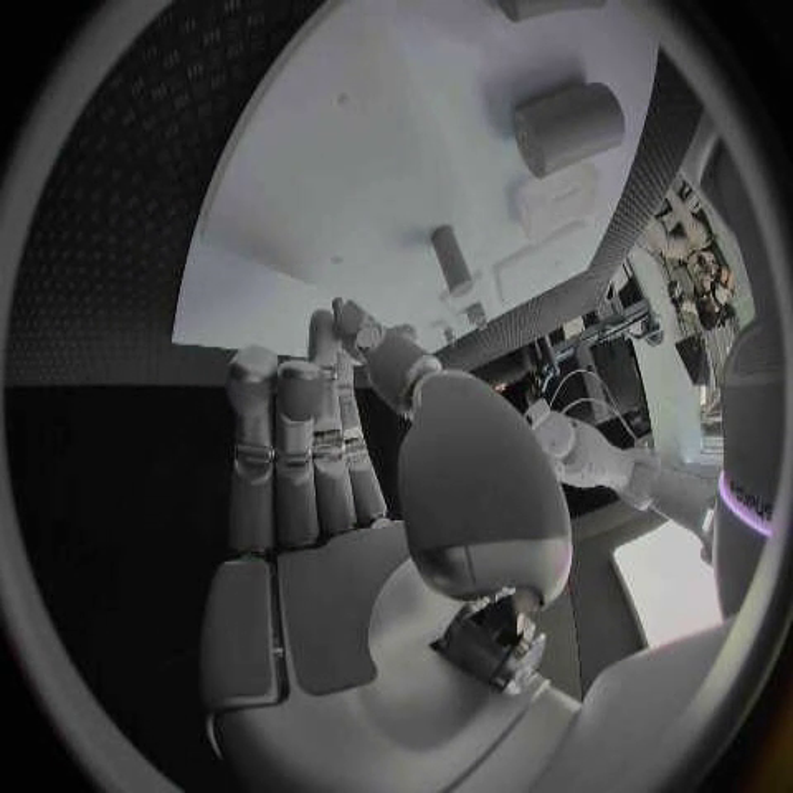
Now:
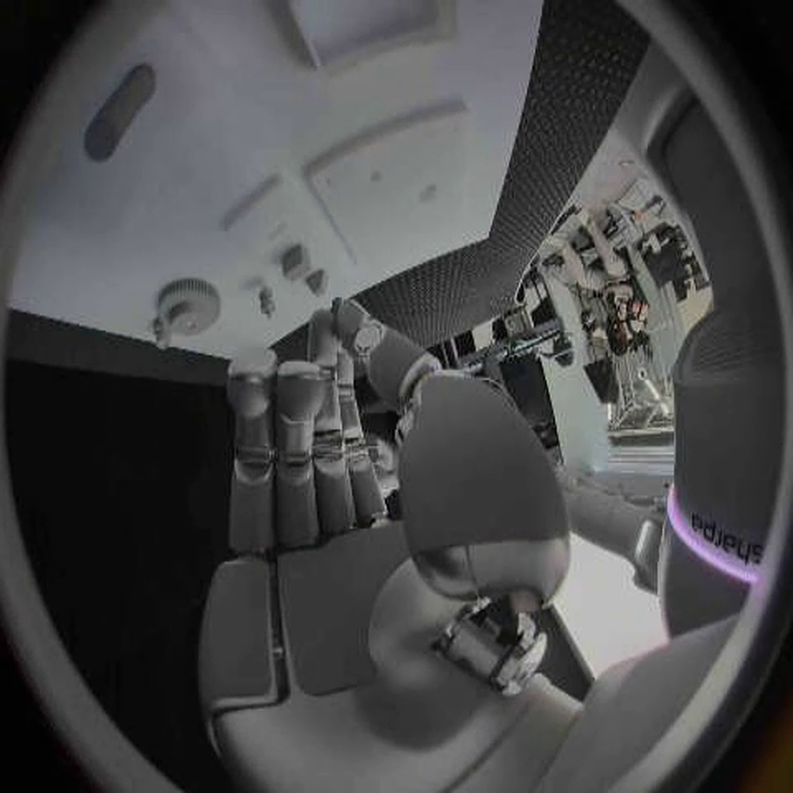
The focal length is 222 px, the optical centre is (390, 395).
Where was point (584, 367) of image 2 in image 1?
[675, 345]
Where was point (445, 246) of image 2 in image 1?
[558, 281]
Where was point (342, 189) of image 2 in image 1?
[512, 270]
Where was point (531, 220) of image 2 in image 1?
[616, 249]
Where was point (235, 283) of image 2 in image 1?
[430, 322]
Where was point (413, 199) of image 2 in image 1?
[547, 265]
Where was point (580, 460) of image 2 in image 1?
[673, 448]
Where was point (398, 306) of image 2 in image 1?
[518, 319]
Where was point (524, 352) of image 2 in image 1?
[614, 336]
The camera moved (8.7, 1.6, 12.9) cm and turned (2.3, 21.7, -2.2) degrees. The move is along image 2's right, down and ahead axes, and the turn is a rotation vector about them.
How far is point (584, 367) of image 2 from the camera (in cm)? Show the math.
In image 1: (675, 345)
Lens distortion: too large to triangulate
Depth by eye: about 223.6 cm
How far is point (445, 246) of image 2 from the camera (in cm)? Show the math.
In image 1: (558, 281)
Lens distortion: too large to triangulate
Depth by eye: about 23.8 cm
